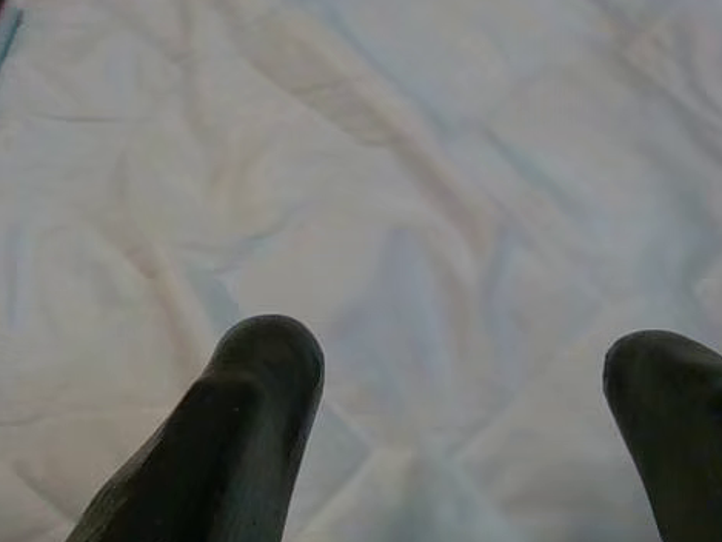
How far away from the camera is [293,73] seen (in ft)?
1.032

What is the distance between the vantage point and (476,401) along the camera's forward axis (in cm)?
23.1

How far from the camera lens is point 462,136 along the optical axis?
28.3 centimetres

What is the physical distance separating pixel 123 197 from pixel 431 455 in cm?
17.3

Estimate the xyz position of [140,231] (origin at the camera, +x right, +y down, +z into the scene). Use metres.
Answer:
(-0.092, -0.016, 0.274)

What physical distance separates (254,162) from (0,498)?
0.164 metres

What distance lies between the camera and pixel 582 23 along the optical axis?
1.026 ft

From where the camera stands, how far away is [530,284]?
0.245 m

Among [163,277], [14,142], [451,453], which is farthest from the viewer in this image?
[14,142]

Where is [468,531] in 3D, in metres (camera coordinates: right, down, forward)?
(0.039, 0.096, 0.223)

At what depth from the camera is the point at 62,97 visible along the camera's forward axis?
320 millimetres

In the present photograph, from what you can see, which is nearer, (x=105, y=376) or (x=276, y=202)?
(x=105, y=376)

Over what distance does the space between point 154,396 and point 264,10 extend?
21.1cm

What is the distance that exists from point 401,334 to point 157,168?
0.136m

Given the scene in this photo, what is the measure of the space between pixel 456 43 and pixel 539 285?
14.0 centimetres

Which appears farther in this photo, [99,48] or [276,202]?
[99,48]

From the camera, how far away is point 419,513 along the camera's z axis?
0.223 metres

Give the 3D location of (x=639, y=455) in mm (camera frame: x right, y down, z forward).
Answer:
(43, 28, 91)

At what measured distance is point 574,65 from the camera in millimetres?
298

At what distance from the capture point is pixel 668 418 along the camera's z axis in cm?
8.0

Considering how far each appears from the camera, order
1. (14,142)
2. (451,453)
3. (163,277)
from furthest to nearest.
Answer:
(14,142), (163,277), (451,453)

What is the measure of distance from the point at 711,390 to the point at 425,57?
0.880 feet

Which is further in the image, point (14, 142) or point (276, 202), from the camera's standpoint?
point (14, 142)
